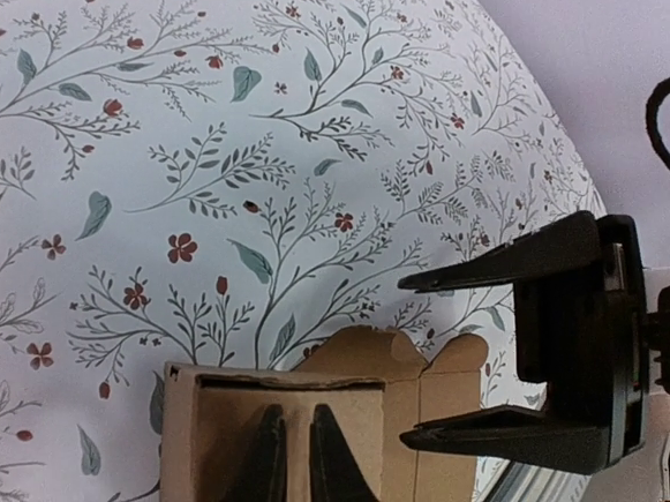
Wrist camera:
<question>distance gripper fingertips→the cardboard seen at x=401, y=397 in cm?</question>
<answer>approx. 16.3 centimeters</answer>
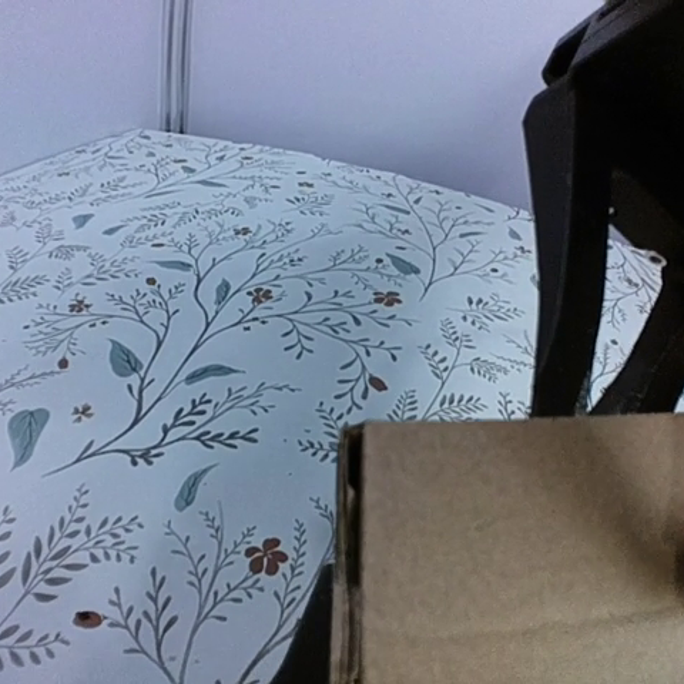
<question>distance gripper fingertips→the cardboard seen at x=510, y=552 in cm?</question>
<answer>approx. 5.5 centimeters</answer>
